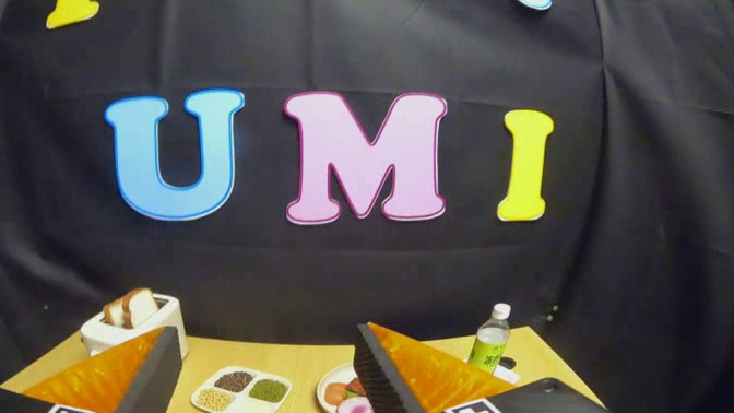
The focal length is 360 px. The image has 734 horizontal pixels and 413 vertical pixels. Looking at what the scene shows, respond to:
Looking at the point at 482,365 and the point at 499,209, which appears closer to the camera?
the point at 482,365

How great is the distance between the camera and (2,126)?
1.884ft

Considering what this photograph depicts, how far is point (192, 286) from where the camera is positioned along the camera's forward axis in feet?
2.516

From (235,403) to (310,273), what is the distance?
38.2 centimetres

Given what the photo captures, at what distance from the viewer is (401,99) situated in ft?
2.499

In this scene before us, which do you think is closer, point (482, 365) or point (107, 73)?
point (482, 365)

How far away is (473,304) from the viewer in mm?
908

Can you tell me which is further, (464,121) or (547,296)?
(547,296)

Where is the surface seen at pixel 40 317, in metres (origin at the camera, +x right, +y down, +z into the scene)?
(-0.951, 0.424, 0.701)

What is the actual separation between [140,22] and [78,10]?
22.3 cm

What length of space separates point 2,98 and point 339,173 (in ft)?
3.225

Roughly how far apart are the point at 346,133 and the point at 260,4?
1.299 feet

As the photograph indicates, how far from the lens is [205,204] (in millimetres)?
733

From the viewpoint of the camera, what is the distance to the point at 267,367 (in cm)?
66.5

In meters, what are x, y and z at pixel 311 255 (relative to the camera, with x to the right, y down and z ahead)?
(-0.122, 0.127, 0.799)

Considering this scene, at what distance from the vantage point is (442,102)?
0.779m

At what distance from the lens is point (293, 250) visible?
790mm

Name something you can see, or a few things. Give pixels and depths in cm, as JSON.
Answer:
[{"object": "bottle", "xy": [490, 337], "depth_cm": 55.4}, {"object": "food plate", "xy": [351, 406], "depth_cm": 53.7}]
